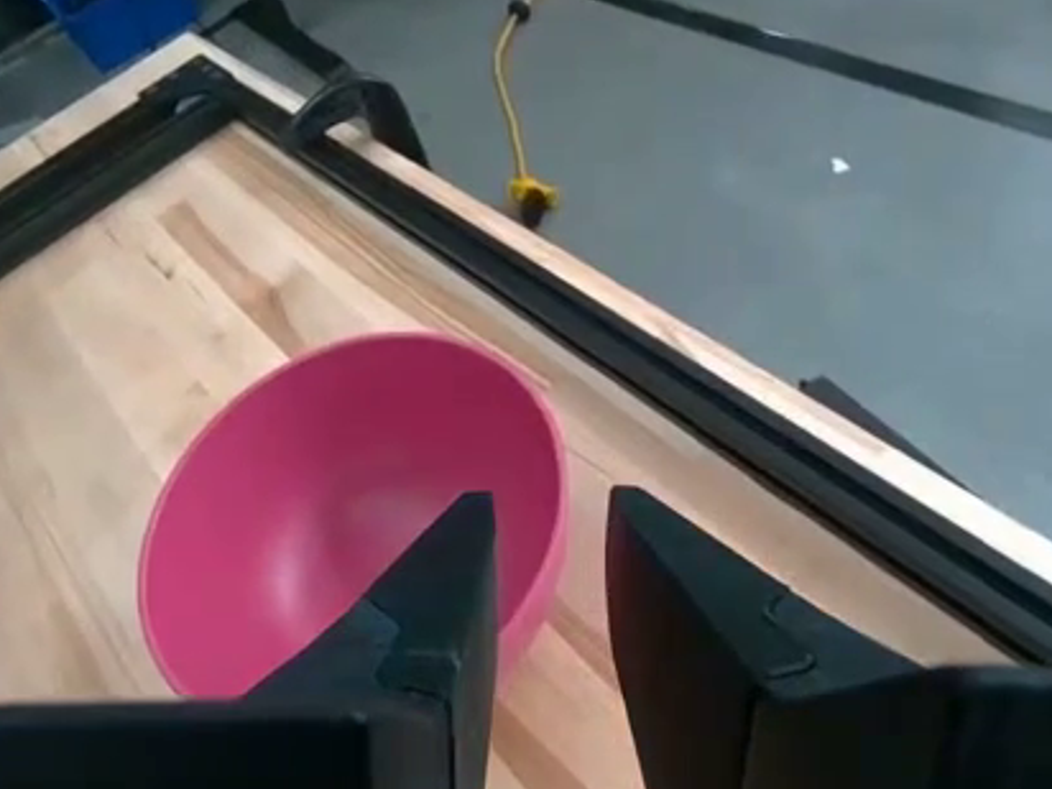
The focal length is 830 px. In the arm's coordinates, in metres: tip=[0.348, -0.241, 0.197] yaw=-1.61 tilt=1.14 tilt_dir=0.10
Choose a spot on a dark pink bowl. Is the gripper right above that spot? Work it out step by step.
Dark pink bowl: pixel (391, 425)
Where the gripper would land: below the image
Error right in the image ~ -0.086 m
Error up in the image ~ 0.154 m
Image right, in the arm's axes = (cos(yaw), sin(yaw)) = (cos(-1.61), sin(-1.61)) = (-0.039, -0.999)
Image up, in the arm's axes = (-sin(yaw), cos(yaw)) = (0.999, -0.039)
Move = error right * image right + error up * image up = -0.086 * (-0.039, -0.999) + 0.154 * (0.999, -0.039) = (0.157, 0.080) m
Goal = tip + move = (0.348, -0.241) + (0.157, 0.080) = (0.505, -0.161) m
Length of the move = sqrt(0.157**2 + 0.080**2) = 0.176 m
Lined up (within 0.02 m)? 0.176 >= 0.02, so no
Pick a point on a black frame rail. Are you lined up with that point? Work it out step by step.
Black frame rail: pixel (1050, 631)
Where the gripper would land: below the image
Error right in the image ~ 0.119 m
Error up in the image ~ 0.057 m
Image right, in the arm's axes = (cos(yaw), sin(yaw)) = (cos(-1.61), sin(-1.61)) = (-0.039, -0.999)
Image up, in the arm's axes = (-sin(yaw), cos(yaw)) = (0.999, -0.039)
Move = error right * image right + error up * image up = 0.119 * (-0.039, -0.999) + 0.057 * (0.999, -0.039) = (0.052, -0.121) m
Goal = tip + move = (0.348, -0.241) + (0.052, -0.121) = (0.400, -0.362) m
Length of the move = sqrt(0.052**2 + (-0.121)**2) = 0.132 m
Lined up (within 0.02 m)? 0.132 >= 0.02, so no
